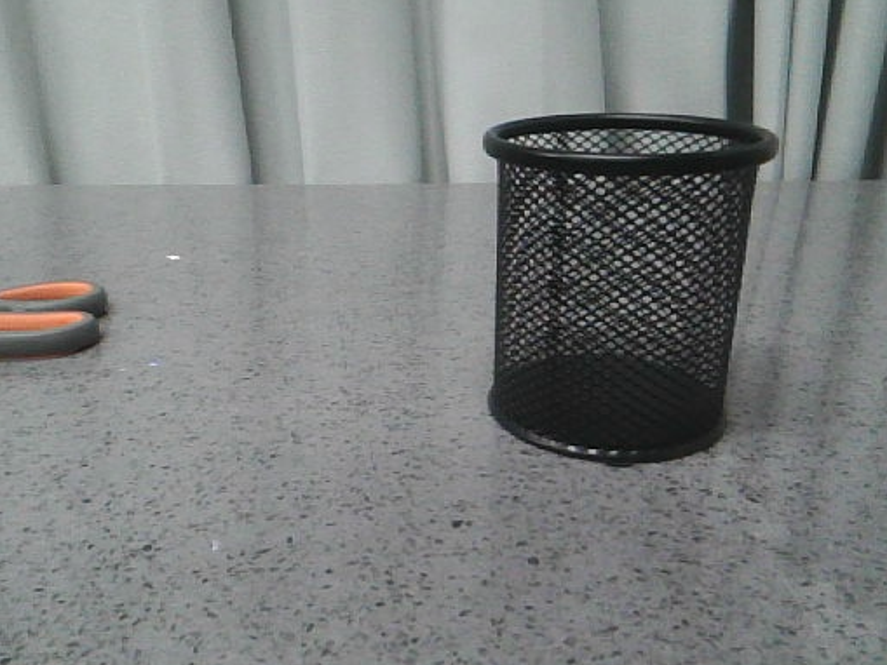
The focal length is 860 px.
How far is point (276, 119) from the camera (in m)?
0.698
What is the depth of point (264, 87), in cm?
69.3
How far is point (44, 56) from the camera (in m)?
0.679
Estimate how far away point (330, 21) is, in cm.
62.3
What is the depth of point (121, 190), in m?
0.706
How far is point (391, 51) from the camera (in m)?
0.643
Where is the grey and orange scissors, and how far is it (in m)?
(16, 321), 0.371 m
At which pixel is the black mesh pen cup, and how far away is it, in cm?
(621, 275), 24.9 cm
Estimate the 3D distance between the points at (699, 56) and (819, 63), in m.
0.091
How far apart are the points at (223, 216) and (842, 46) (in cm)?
50.1
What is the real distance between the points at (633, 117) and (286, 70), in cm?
28.1
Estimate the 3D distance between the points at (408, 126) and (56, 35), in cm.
28.9
